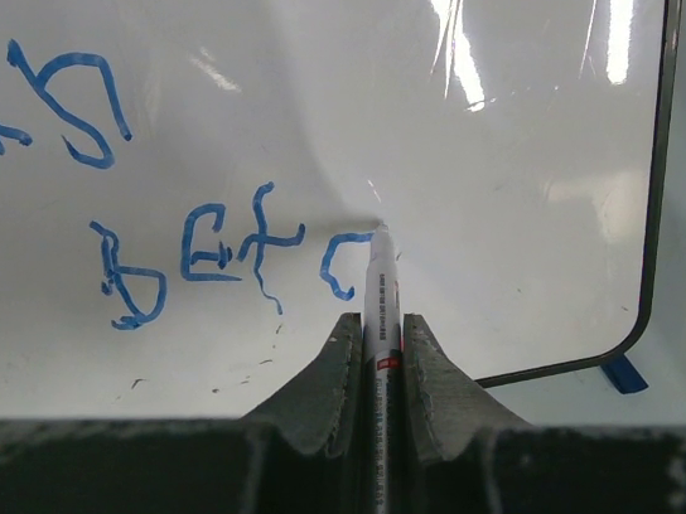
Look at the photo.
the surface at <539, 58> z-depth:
0.190m
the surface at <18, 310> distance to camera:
0.226m
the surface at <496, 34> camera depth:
0.186m
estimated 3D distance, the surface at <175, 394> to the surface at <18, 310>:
0.071m
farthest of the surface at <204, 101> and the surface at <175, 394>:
the surface at <175, 394>
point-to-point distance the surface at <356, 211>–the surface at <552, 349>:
0.117m
